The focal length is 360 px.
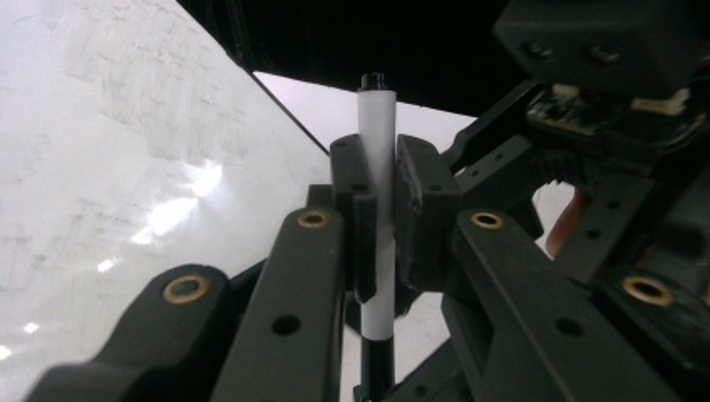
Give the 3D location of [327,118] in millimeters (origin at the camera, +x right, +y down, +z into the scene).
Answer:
(-32, -97, 423)

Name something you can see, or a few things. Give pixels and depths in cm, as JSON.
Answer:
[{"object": "smooth white plastic marker", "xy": [377, 126], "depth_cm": 10.4}]

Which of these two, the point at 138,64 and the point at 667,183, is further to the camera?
the point at 138,64

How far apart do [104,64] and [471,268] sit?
0.215 meters

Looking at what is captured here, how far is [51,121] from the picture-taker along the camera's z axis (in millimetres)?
169

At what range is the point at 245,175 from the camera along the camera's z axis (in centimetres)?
21.5

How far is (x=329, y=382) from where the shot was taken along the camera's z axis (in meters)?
0.046

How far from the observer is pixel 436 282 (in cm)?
9.2

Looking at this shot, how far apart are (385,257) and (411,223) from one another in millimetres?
26

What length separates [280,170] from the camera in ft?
0.756

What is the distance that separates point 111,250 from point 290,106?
1.032 ft

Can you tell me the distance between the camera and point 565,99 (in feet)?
0.428

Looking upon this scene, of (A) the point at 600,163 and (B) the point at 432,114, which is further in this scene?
(B) the point at 432,114

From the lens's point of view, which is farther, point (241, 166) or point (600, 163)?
point (241, 166)

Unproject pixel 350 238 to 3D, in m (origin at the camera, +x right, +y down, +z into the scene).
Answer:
(-0.001, 0.009, 0.085)

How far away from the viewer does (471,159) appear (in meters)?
0.149

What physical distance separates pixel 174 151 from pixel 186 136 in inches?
0.48

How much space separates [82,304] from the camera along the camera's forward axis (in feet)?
0.494
